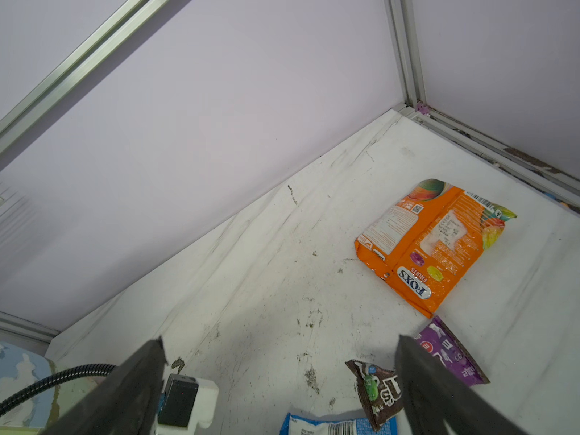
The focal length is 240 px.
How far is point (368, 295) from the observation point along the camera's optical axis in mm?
343

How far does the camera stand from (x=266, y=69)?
457 mm

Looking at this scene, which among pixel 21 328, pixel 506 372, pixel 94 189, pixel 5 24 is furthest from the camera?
pixel 21 328

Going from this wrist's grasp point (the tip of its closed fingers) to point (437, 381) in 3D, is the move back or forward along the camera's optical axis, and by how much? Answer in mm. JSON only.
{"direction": "back", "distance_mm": 22}

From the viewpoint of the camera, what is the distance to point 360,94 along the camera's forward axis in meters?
0.537

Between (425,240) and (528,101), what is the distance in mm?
239

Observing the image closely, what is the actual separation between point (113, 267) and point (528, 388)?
2.644ft

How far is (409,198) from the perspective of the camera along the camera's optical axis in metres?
0.352

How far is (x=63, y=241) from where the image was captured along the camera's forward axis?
56.2 cm

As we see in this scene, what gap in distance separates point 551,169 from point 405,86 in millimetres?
296

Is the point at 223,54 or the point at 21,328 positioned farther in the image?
the point at 21,328

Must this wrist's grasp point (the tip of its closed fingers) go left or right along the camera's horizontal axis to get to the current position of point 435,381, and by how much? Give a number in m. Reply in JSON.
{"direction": "right", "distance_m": 0.049}

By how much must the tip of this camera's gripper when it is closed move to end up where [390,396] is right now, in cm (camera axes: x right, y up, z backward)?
(10.4, -11.6, -15.5)

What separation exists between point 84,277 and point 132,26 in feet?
2.000

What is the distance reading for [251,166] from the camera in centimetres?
57.1

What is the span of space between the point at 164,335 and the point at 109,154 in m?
0.360

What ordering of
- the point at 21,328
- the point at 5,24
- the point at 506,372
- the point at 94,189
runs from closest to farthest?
the point at 506,372
the point at 5,24
the point at 94,189
the point at 21,328

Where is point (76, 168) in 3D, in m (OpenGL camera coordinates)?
(-0.436, 0.095, -0.470)

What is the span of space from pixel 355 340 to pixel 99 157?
0.557 m

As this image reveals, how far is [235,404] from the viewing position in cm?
34.3

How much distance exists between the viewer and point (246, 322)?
0.410m

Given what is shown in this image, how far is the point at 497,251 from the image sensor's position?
303 mm

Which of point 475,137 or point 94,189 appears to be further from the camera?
point 94,189

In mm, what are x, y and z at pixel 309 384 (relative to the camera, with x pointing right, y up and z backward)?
(23, -197, -316)

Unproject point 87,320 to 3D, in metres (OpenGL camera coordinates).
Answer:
(-0.571, -0.271, -0.660)

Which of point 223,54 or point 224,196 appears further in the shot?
point 224,196

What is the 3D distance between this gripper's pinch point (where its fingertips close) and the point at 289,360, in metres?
0.282
